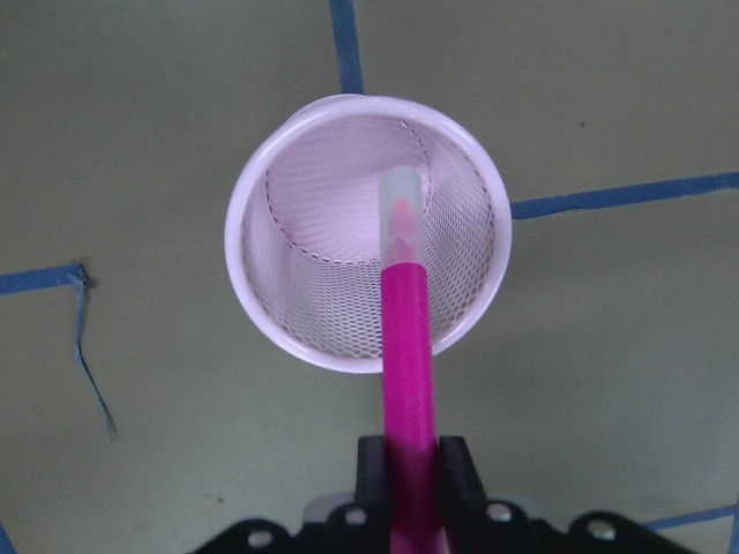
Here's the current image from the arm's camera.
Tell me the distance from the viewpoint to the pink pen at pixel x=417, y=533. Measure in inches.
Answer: 5.4
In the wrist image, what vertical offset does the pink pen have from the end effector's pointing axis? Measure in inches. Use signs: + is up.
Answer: -0.2
